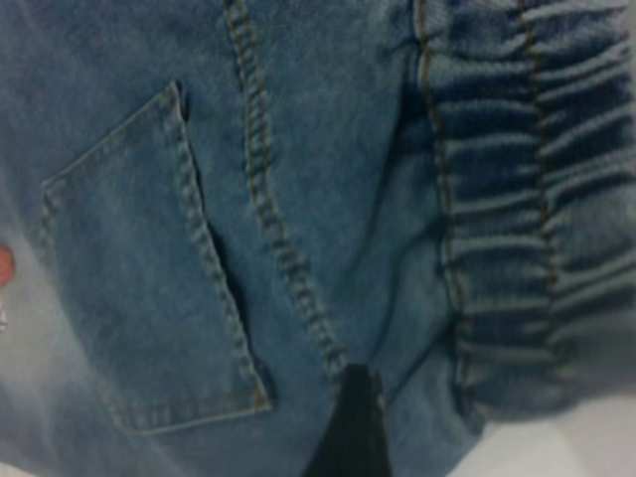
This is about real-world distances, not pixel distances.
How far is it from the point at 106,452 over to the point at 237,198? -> About 18.0 centimeters.
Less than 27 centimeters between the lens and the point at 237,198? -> yep
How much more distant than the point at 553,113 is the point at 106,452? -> That's about 17.6 centimeters.
